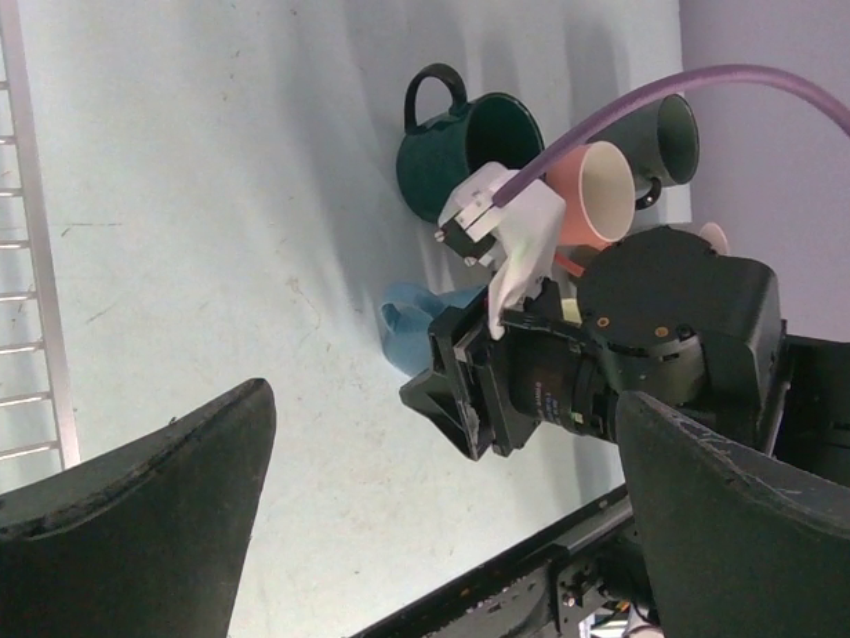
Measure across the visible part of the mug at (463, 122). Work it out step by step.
Actual span ≈ 9.9 cm
Edge pixels: (396, 166), (507, 95)
Span in the image = √((507 − 396)² + (166 − 95)²) = 132 px
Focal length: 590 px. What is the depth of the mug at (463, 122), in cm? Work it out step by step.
Distance = focal length × actual span ÷ span in the image = 590 × 9.9 ÷ 132 = 44.2 cm
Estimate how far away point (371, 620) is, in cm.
45.9
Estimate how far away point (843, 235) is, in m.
0.723
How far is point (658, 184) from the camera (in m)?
0.590
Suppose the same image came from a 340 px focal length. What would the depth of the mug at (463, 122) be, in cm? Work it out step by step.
Distance = focal length × actual span ÷ span in the image = 340 × 9.9 ÷ 132 = 25.5 cm
